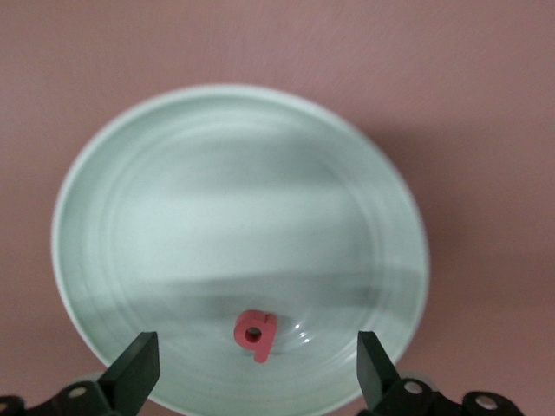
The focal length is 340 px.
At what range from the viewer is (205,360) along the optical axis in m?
0.214

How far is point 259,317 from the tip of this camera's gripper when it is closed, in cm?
3.7

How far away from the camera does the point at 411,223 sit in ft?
0.530

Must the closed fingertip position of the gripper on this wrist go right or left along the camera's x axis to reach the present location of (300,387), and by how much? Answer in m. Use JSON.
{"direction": "right", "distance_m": 0.023}

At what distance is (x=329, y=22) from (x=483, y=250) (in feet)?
0.493

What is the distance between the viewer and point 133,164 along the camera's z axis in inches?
6.98

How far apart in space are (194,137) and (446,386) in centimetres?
22.3

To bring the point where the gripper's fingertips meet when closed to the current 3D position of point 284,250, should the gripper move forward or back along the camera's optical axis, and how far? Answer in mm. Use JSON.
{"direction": "forward", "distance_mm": 29}

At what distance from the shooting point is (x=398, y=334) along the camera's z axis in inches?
7.13

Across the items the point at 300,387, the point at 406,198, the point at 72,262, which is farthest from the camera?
the point at 300,387

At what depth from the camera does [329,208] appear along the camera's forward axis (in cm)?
18.3

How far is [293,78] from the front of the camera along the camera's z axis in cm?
17.0

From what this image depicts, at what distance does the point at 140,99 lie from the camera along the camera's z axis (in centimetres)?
17.8

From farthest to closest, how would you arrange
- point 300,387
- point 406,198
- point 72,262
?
1. point 300,387
2. point 72,262
3. point 406,198

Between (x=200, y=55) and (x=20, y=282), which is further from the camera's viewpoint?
(x=20, y=282)

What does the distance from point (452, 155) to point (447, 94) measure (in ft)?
0.104

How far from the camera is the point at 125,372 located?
117mm

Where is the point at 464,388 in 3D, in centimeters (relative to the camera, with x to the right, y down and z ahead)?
(12.2, 11.7, 22.0)

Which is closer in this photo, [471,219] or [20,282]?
[471,219]

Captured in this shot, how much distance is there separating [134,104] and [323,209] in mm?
116

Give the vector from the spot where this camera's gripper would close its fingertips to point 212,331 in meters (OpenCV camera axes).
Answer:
(-0.033, 0.013, 0.046)

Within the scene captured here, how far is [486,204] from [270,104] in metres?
0.130

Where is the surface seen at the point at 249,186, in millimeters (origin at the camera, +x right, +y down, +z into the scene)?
(-17, -14, 183)

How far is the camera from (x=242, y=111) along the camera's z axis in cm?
16.1

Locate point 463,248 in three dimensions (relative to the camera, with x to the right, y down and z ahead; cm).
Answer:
(10.5, 2.1, 19.2)

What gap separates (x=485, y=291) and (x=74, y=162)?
0.825 ft

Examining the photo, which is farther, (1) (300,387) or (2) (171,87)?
(1) (300,387)
